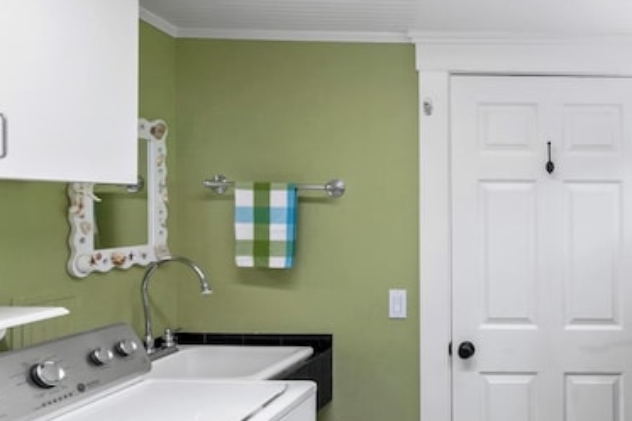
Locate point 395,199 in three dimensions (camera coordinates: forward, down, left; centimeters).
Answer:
(320, -4, -32)

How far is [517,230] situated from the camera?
3139 millimetres

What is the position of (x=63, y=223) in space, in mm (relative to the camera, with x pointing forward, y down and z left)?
(2495, 42, 758)

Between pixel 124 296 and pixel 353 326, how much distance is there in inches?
35.5

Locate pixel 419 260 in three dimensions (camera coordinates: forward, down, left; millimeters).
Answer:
(3176, 201, -416)

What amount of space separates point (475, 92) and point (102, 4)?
5.15ft

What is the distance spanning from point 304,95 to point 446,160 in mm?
626

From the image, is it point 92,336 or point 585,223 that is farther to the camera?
point 585,223

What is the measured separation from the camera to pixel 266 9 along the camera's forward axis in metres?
2.96

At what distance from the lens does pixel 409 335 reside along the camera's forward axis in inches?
125

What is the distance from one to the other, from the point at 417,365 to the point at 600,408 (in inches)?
29.6

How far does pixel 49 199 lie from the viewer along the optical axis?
243 cm

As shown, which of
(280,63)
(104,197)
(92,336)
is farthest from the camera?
(280,63)

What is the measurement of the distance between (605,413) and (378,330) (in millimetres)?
968

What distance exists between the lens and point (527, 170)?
10.3 feet

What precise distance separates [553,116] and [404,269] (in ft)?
2.79

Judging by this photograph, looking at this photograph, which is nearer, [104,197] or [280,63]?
[104,197]

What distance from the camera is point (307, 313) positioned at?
3.22 m

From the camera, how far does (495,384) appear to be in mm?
3134

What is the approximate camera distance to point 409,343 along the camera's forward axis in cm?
317

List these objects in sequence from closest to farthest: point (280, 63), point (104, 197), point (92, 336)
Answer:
point (92, 336) → point (104, 197) → point (280, 63)

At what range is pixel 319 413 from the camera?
3.19 metres
